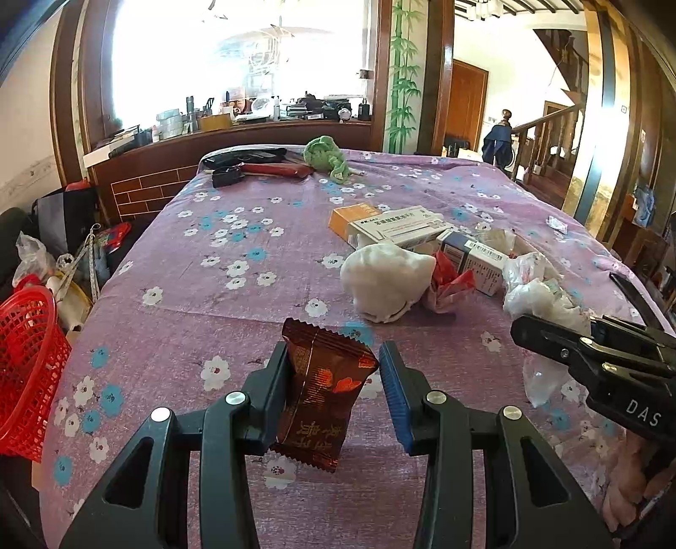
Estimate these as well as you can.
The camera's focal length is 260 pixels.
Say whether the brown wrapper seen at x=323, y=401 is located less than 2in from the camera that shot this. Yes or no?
No.
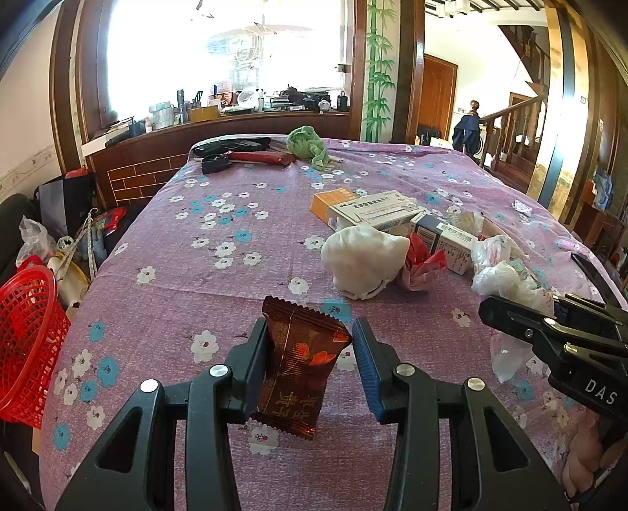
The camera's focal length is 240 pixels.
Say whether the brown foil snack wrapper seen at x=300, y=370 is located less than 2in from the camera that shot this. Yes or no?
No.
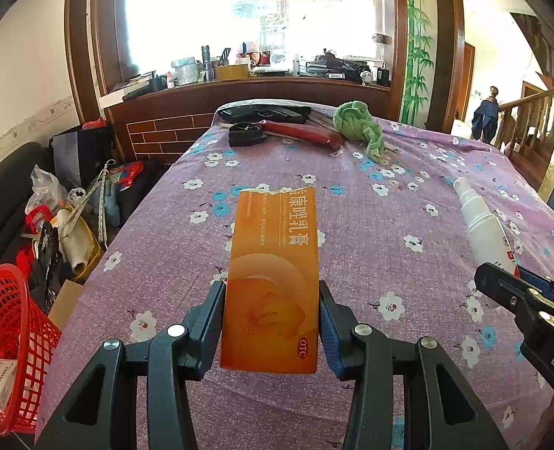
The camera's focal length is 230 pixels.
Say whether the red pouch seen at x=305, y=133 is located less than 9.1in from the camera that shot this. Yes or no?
No.
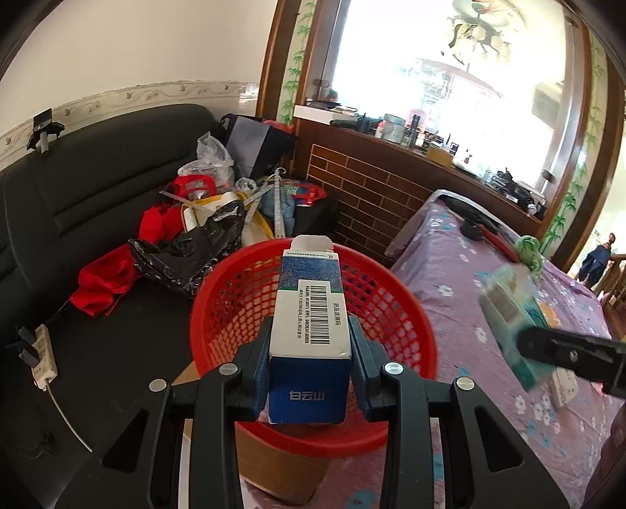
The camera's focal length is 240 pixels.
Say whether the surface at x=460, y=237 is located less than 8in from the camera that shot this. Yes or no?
No.
